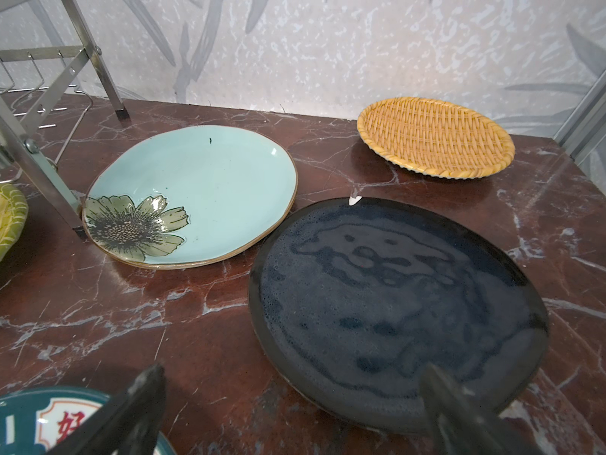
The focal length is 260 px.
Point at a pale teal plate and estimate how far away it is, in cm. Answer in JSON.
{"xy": [191, 196], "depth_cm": 26.2}
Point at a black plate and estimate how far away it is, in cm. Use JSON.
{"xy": [381, 291], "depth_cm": 19.1}
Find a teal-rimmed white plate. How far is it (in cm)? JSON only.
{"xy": [25, 421], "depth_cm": 13.1}
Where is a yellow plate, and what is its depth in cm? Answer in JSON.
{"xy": [436, 138], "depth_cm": 32.8}
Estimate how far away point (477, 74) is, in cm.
35.0
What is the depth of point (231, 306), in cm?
19.2
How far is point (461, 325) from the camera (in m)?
0.172
